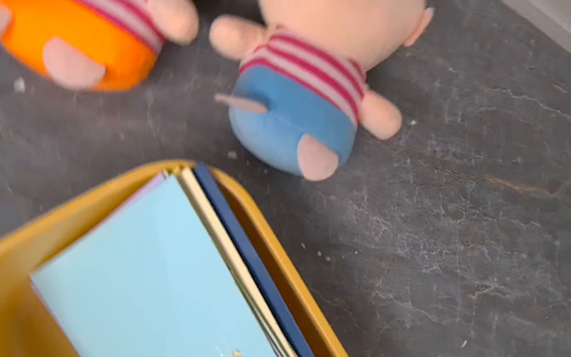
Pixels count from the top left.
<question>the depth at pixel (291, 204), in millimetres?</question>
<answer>356 millimetres</answer>
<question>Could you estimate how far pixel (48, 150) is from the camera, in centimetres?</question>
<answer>34.2 centimetres</answer>
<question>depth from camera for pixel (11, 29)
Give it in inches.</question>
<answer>11.6 inches</answer>
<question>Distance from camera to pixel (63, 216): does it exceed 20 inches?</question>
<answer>no</answer>
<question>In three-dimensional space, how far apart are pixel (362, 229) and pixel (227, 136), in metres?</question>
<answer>0.118 metres</answer>
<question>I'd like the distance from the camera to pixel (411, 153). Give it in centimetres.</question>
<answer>38.0 centimetres</answer>
